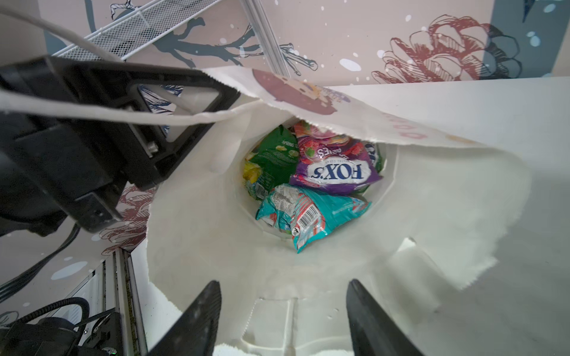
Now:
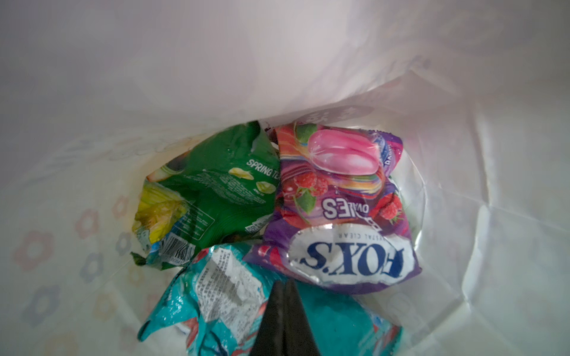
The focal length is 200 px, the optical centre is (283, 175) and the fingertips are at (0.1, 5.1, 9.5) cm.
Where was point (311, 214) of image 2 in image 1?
[313, 157]
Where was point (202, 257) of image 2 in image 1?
[272, 191]
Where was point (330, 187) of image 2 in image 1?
[319, 144]
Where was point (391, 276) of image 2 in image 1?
[358, 178]
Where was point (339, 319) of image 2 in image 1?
[333, 197]
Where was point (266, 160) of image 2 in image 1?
[290, 139]
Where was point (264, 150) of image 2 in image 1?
[288, 135]
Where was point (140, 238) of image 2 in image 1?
[246, 185]
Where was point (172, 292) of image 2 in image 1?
[261, 201]
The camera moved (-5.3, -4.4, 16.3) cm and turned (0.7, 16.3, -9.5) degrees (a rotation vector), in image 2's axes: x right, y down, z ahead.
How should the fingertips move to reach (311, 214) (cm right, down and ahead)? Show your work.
Match in image 1: (313, 157)
Lens distortion: small, but non-square pixels can throw off triangulation
Depth by eye ≈ 12.5 cm
Right of the camera = (x − centre x) × depth / focal length = (311 − 283) × 12.5 / 200 = 1.8 cm
Down from the camera = (y − centre y) × depth / focal length = (214 − 175) × 12.5 / 200 = 2.4 cm
From the fingertips = (right, down, depth) − fingertips = (1.8, 2.4, 12.5) − (0.1, 5.1, 9.5) = (1.7, -2.7, 3.0) cm
Would the fingertips close on that exact spot? no
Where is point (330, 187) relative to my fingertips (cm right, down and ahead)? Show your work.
Match in image 1: (319, 144)
Lens distortion: small
With the camera's turn undone = (319, 144) rotated by (-0.7, -16.3, 9.5) degrees = (266, 148)
Shift in x = 266 − 330 = -64 px
Pixels from centre = 266 − 283 = -17 px
Depth = (focal length × move right − pixels from centre × move ahead) / shift = (200 × (-5.3) − (-17) × 16.3) / (-64) = (-1060 − (-277.1)) / (-64) = -782.9 / (-64) = 12.2 cm
Right of the camera = (x − centre x) × depth / focal length = (330 − 283) × 12.2 / 200 = 2.9 cm
Down from the camera = (y − centre y) × depth / focal length = (187 − 175) × 12.2 / 200 = 0.7 cm
From the fingertips = (right, down, depth) − fingertips = (2.9, 0.7, 12.2) − (0.1, 5.1, 9.5) = (2.8, -4.4, 2.7) cm
Would the fingertips close on that exact spot? no
